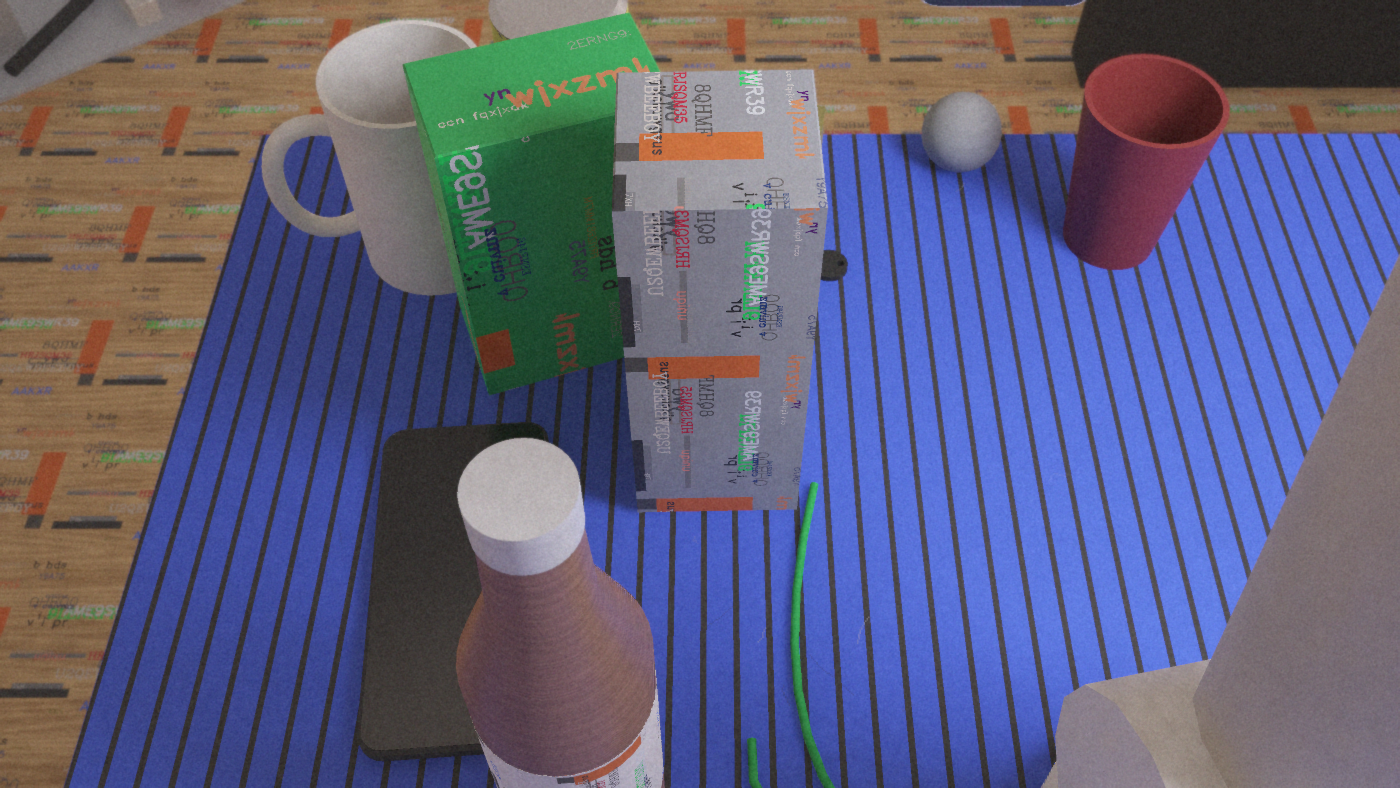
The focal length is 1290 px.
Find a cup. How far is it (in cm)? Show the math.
Location: (1129, 170)
Endpoints: (1070, 250), (1180, 61)
Span in the image = √((1180 − 1070)² + (250 − 61)²) = 219 px
True span ≈ 10.5 cm
Distance from the camera = focal length × true span ÷ span in the image = 1290 × 10.5 ÷ 219 = 61.8 cm
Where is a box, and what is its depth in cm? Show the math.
Location: (718, 281)
Endpoints: (619, 292), (819, 289)
Span in the image = √((819 − 619)² + (292 − 289)²) = 200 px
True span ≈ 7.1 cm
Distance from the camera = focal length × true span ÷ span in the image = 1290 × 7.1 ÷ 200 = 45.8 cm
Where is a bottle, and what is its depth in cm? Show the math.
Location: (551, 634)
Endpoints: (466, 622), (641, 608)
Span in the image = √((641 − 466)² + (622 − 608)²) = 176 px
True span ≈ 5.2 cm
Distance from the camera = focal length × true span ÷ span in the image = 1290 × 5.2 ÷ 176 = 38.1 cm
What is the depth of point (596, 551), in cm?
57.1
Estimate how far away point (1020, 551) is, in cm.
57.0
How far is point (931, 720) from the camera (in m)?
0.523
